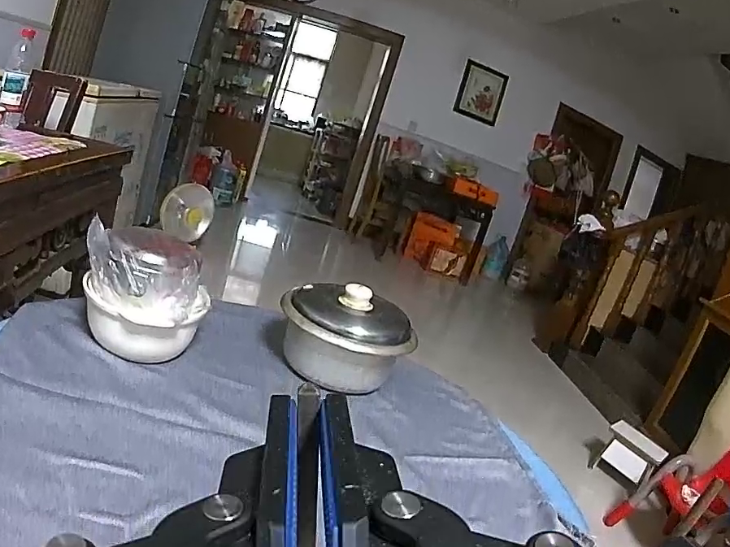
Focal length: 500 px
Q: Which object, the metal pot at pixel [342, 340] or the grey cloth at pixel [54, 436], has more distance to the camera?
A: I'd go with the metal pot.
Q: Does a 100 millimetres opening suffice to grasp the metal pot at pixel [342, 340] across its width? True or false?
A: False.
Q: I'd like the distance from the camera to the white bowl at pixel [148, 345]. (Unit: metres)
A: It's about 0.637 metres away.
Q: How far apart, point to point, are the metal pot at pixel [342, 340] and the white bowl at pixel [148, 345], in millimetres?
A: approx 268 millimetres
